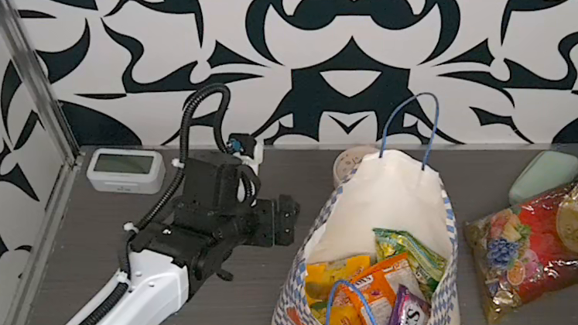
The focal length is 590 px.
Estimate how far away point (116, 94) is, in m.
1.185
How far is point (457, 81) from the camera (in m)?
1.159
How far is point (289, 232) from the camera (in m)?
0.780
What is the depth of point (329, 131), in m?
1.256
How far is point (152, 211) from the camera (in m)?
0.662
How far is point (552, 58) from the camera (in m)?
1.123
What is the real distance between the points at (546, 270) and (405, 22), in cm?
50.2
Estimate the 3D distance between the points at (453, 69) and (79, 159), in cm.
79.9
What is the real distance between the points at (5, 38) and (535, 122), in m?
1.035
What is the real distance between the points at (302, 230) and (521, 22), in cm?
58.3
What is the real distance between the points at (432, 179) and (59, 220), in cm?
76.6
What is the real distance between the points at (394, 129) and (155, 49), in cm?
50.6
